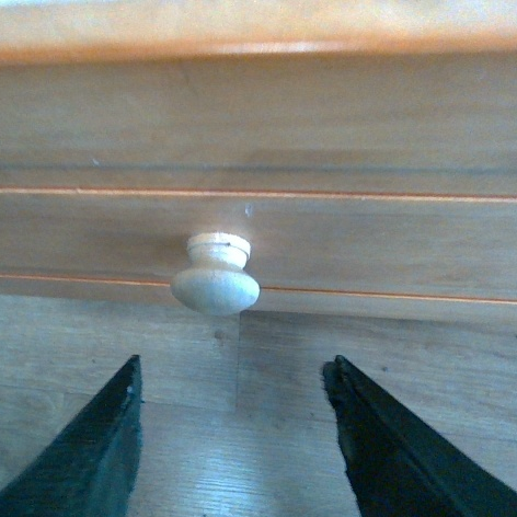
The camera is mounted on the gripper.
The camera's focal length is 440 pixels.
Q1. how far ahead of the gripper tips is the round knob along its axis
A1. 6 millimetres

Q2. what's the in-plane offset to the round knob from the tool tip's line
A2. 3 millimetres to the left, 18 millimetres up

